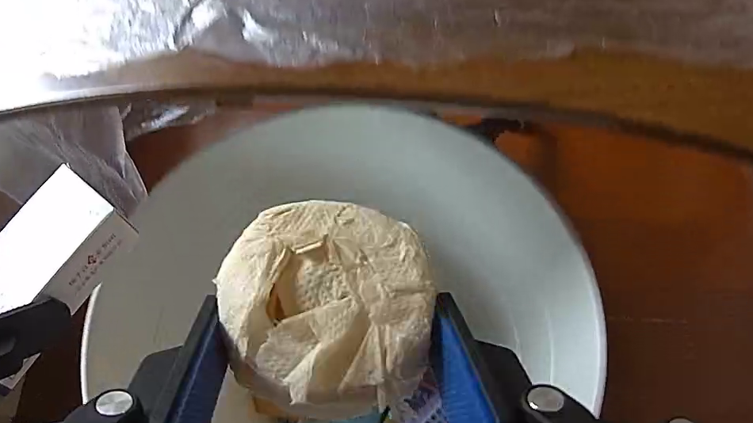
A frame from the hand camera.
> To put the box at pixel (38,262) at the image centre by turning the camera, should the camera turn left or right?
left
> If you faced the camera, which of your ears, left or right, would be farther from the box at pixel (38,262)?
left
